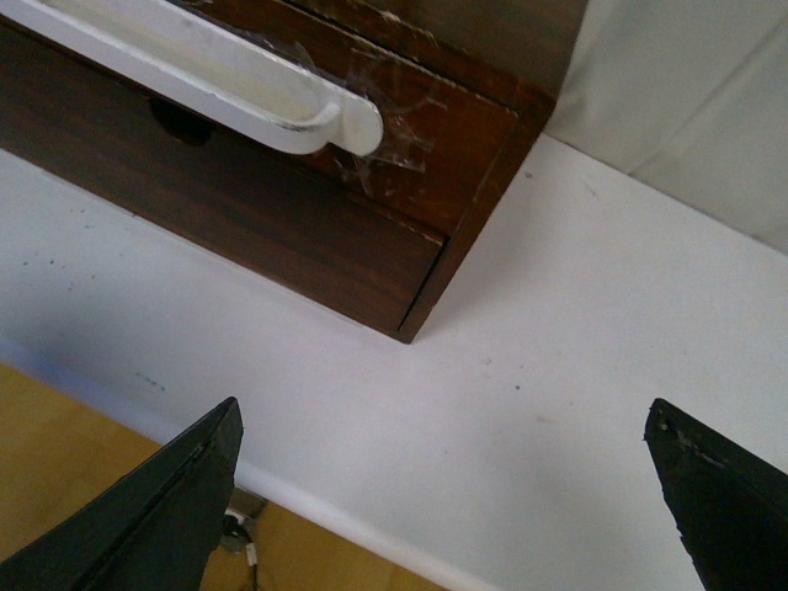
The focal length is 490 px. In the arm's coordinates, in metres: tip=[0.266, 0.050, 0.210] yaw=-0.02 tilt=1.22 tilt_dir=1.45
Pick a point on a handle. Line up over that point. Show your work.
Handle: pixel (156, 43)
Where the gripper would land: (298, 588)
Error right in the image ≈ -0.113 m
Error up in the image ≈ 0.187 m
Image right, in the arm's axes = (cos(yaw), sin(yaw)) = (cos(-0.02), sin(-0.02)) = (1.000, -0.020)
Image up, in the arm's axes = (-sin(yaw), cos(yaw)) = (0.020, 1.000)
Move = error right * image right + error up * image up = -0.113 * (1.000, -0.020) + 0.187 * (0.020, 1.000) = (-0.109, 0.189) m
New position = tip + move = (0.266, 0.050) + (-0.109, 0.189) = (0.157, 0.239) m
Length of the move = sqrt((-0.109)^2 + 0.189^2) = 0.218 m
Already lined up (within 0.02 m)? 0.218 >= 0.02, so no
